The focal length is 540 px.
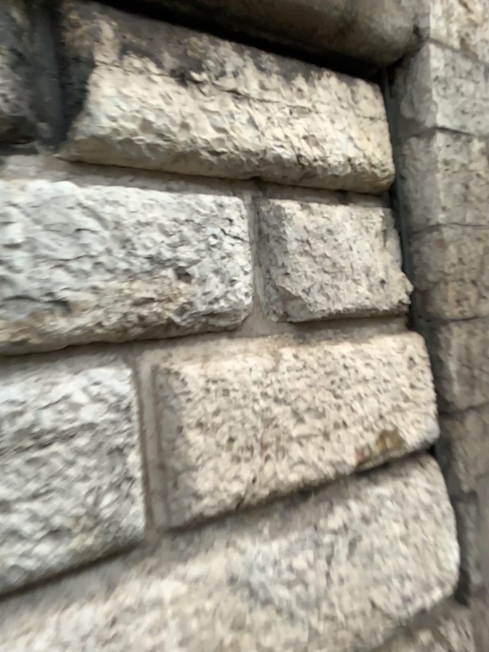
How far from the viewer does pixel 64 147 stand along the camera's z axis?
1.23 m

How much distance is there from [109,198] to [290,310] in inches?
23.2

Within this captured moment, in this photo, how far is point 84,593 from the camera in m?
1.09

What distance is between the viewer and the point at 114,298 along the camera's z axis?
1.17 meters

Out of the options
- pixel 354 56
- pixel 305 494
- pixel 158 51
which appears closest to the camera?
pixel 158 51

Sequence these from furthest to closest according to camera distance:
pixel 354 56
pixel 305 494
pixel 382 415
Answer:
pixel 354 56
pixel 382 415
pixel 305 494

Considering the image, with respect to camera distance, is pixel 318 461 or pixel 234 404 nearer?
pixel 234 404

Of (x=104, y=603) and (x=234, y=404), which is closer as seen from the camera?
(x=104, y=603)

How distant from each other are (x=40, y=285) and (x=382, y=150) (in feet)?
4.05

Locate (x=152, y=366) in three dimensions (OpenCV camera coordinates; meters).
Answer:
(-0.21, 0.11, 1.25)

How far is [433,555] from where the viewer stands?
5.38 feet

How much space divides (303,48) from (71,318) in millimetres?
1171

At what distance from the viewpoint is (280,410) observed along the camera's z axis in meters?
1.37

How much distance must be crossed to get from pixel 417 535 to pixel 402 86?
146 cm

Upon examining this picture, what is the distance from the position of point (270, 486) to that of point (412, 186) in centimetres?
114

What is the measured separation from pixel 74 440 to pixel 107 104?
74 centimetres

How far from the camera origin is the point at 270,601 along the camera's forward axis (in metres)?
1.30

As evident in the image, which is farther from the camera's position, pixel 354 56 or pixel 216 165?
pixel 354 56

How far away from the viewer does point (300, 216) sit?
151 centimetres

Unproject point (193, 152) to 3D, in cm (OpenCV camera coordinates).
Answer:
(-13, -42, 136)

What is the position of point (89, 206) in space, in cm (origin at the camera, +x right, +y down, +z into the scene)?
(-33, -24, 116)

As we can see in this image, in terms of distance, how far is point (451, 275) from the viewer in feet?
5.77

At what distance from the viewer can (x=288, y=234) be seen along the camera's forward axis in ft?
4.89
